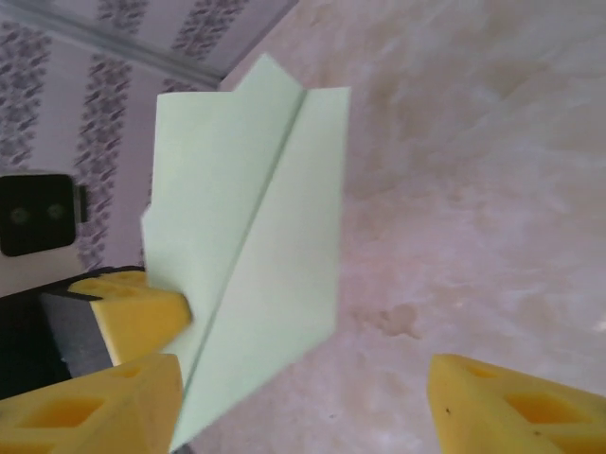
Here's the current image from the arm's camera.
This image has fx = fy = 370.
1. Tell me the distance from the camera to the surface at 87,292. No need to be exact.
16 cm
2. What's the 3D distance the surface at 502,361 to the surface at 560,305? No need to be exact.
5 cm
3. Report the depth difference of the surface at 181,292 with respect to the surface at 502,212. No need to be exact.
-9 cm
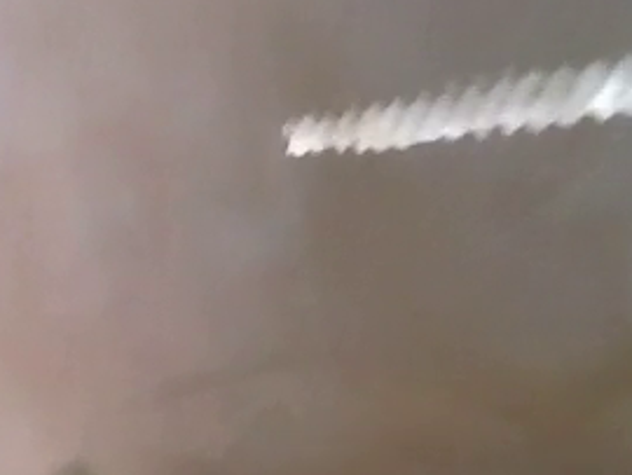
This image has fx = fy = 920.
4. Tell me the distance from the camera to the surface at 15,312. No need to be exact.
9 cm
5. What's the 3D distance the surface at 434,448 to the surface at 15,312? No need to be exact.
5 cm
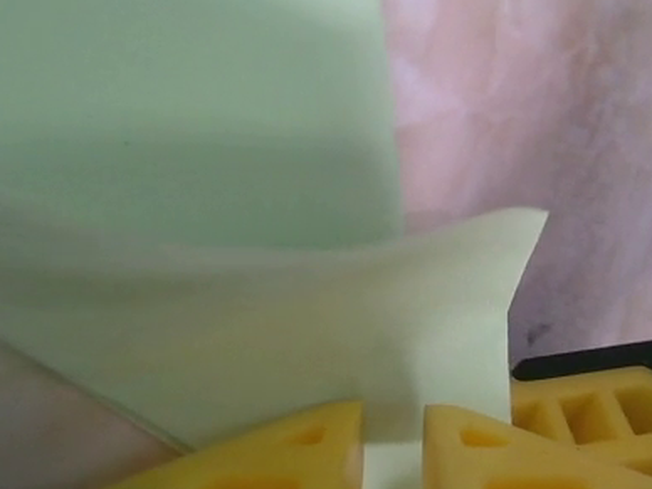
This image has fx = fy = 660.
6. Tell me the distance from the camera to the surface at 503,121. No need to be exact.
12 cm
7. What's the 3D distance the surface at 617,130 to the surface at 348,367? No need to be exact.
12 cm
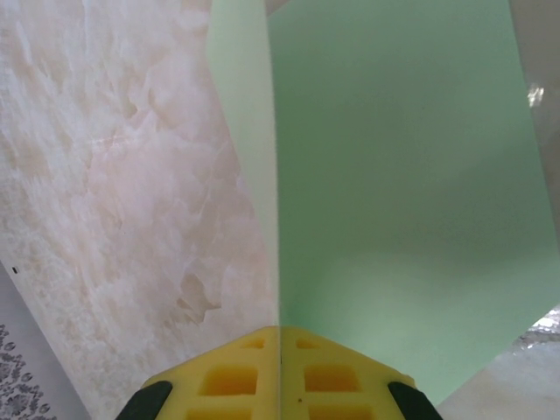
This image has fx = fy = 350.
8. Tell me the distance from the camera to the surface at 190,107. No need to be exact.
15 cm
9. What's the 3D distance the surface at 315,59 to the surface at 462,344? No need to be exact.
10 cm
